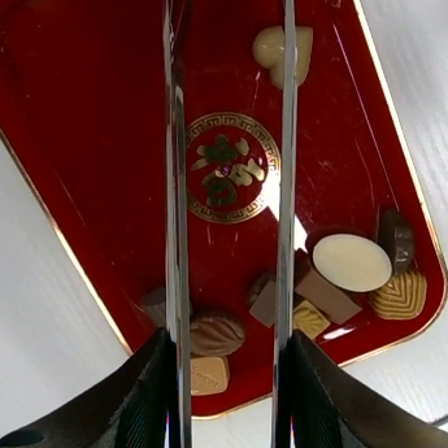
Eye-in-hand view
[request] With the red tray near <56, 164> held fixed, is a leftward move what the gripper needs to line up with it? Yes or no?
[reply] Yes.
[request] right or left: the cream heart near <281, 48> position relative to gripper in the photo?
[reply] Right.
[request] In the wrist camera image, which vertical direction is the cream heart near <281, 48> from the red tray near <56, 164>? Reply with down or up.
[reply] Up.
